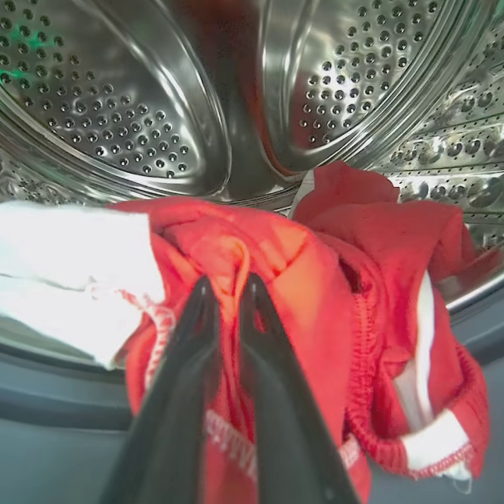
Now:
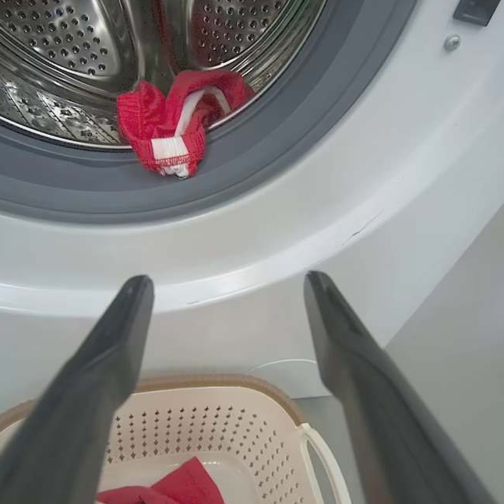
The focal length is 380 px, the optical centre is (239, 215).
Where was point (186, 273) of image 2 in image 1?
out of view
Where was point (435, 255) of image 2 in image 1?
out of view
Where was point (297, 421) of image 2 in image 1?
out of view
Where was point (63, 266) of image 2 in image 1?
out of view
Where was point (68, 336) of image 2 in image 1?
out of view
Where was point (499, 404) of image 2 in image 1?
out of view
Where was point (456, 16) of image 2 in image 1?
out of view
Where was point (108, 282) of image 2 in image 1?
out of view
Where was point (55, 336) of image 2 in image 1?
out of view
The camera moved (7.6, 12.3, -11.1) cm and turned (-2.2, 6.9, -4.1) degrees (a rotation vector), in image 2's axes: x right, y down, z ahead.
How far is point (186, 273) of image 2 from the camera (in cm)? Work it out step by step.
In image 1: out of view, so can't triangulate
Depth ≈ 29.2 cm
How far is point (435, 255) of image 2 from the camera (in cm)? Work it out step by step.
In image 1: out of view, so can't triangulate
Depth ≈ 30.3 cm
